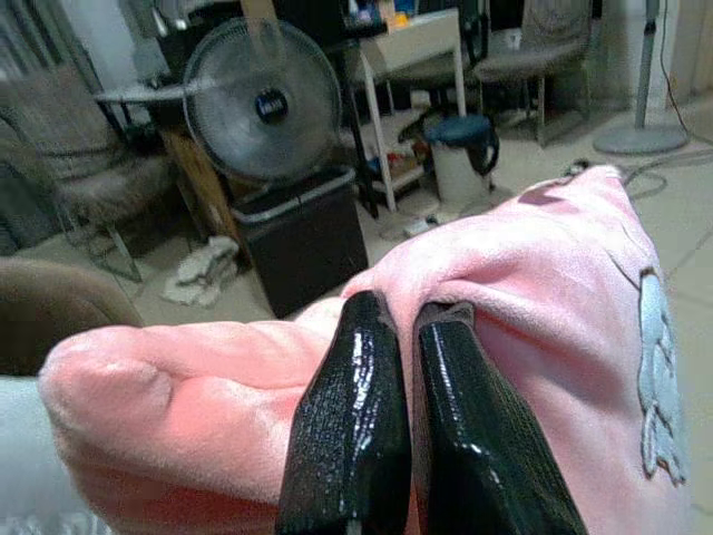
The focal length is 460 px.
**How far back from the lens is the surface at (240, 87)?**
1229 mm

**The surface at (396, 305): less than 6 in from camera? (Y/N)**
Y

